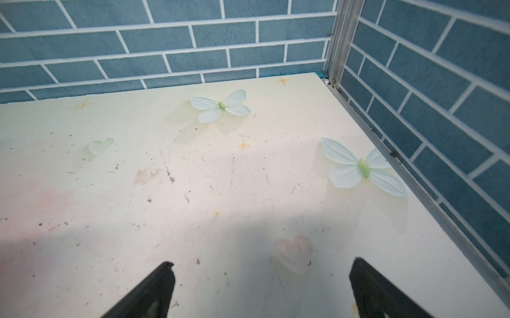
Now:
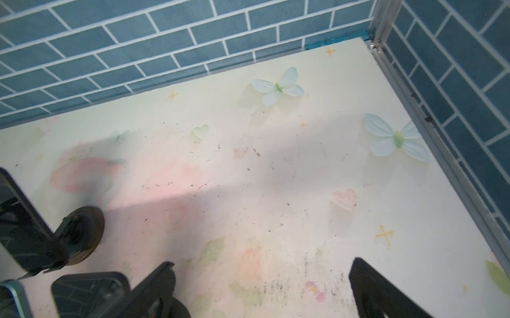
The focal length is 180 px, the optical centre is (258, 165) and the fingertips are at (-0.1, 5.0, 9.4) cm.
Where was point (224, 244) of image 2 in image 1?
out of view
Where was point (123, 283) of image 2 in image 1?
out of view
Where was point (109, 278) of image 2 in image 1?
out of view
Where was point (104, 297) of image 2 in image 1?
out of view
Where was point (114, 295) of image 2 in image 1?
out of view
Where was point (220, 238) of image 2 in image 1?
out of view
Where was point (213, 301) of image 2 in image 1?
out of view
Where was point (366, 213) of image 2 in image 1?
[328, 279]
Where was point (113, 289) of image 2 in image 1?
out of view
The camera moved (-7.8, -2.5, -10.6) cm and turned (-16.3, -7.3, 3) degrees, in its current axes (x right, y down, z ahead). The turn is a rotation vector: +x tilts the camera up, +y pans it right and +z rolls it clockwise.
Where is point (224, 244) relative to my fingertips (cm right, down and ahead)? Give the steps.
In image 1: out of view, so can't triangulate
Depth by eye ~ 28.2 cm
Right of the camera ~ -5.5 cm
Down from the camera ~ 11.6 cm
Offset = (right, down, depth) - fingertips = (-5.5, 11.6, 28.2) - (-0.1, 5.0, 9.4) = (-5.4, 6.6, 18.8) cm
If I closed now, would that point be between the fingertips? no
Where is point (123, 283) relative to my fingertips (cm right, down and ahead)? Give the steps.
In image 1: out of view, so can't triangulate
Depth by eye ~ 15.7 cm
Right of the camera ~ -11.9 cm
Down from the camera ~ 9.7 cm
Offset = (right, down, depth) - fingertips = (-11.9, 9.7, 15.7) - (-0.1, 5.0, 9.4) = (-11.8, 4.7, 6.3) cm
If I closed now, would that point be between the fingertips? no
